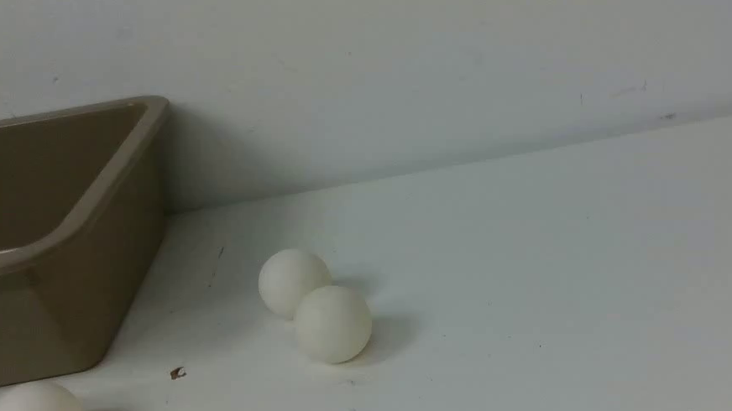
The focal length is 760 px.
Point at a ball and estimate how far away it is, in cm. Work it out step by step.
Position in the image: (334, 323)
Edge pixels: (333, 286), (333, 363)
Apparent span = 363 - 286 = 77 px
Physical span ≈ 4.0 cm
Distance from the camera = focal length * physical span / apparent span = 760 * 4.0 / 77 = 39.5 cm
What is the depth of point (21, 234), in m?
0.54
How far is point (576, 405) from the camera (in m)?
0.36
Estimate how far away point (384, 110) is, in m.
0.57
